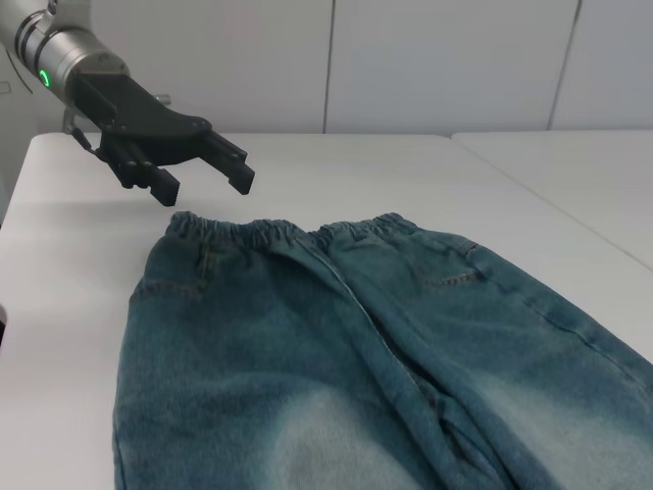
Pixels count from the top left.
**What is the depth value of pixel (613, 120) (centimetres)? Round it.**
105

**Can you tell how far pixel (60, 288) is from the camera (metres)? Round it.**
0.50

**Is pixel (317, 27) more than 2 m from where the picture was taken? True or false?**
False.

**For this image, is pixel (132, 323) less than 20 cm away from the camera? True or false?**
False.

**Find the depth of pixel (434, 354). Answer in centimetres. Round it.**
43

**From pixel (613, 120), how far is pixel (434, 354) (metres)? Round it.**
0.80

